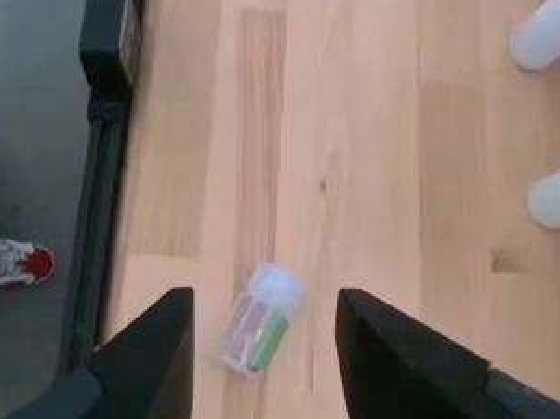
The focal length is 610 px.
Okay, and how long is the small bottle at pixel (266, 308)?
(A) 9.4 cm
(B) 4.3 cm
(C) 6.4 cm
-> C
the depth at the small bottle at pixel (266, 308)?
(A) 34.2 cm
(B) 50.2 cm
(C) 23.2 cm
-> A
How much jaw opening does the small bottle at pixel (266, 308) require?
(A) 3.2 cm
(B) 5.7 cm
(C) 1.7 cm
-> A
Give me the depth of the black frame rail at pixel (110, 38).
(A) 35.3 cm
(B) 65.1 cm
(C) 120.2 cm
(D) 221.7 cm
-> A
